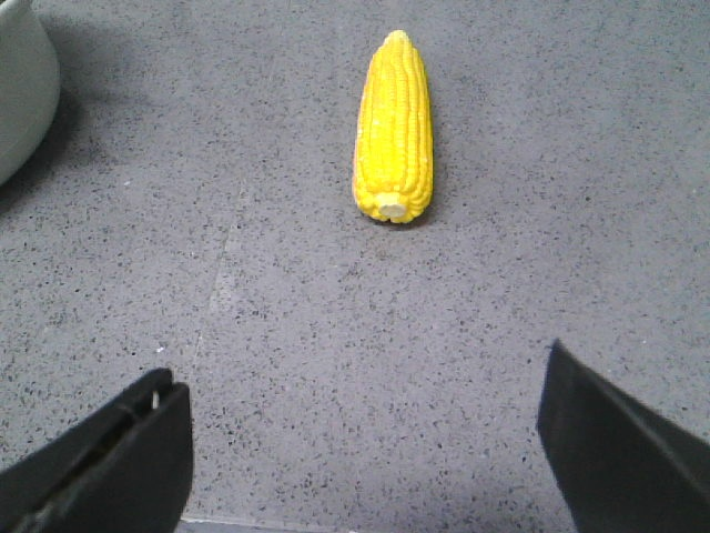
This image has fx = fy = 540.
What is the forward (approach-axis) distance from the jaw tips to the corn at (394, 128) (cm)? Digits only. -> 25.8
The corn at (394, 128) is to the right of the end effector, true? Return a boolean. -> true
